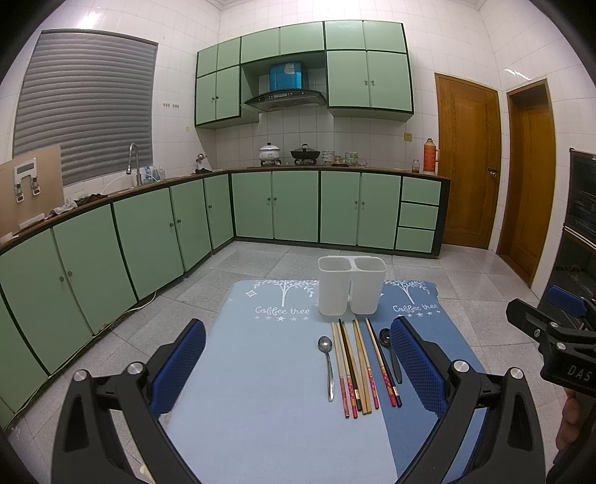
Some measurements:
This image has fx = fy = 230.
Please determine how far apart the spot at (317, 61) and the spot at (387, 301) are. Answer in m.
Somewhere around 2.453 m.

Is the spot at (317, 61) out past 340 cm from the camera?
nope

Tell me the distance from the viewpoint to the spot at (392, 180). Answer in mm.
The spot at (392, 180) sits about 1791 mm away.

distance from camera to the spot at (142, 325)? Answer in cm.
113.5 cm from the camera.

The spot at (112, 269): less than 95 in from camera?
yep

